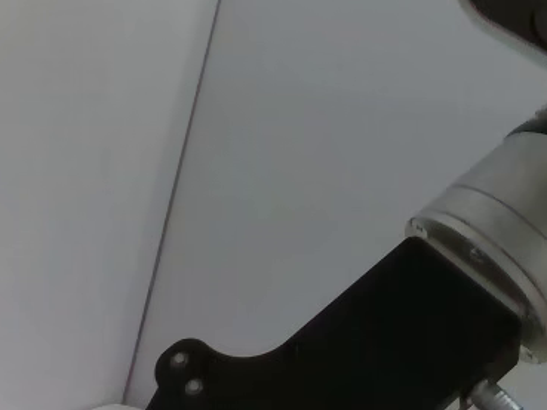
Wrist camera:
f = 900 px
Operator: What's the depth of the white panelled wall at column 31, row 138 in this frame? Use centimeters. No need to be exact. Don't use digits.
Robot: sixty-two centimetres
Operator: What's the depth of pixel column 190, row 179 in this frame? Use centimeters. No need to be exact. Don't use digits.
Robot: eighty-six centimetres
Operator: What's the depth of pixel column 378, row 133 in this frame? Use centimeters. No need to be exact. Don't use digits.
Robot: eighty-two centimetres
Operator: What's the depth of pixel column 100, row 46 in this frame? Use centimeters. No need to be exact. Don't use digits.
Robot: sixty-seven centimetres
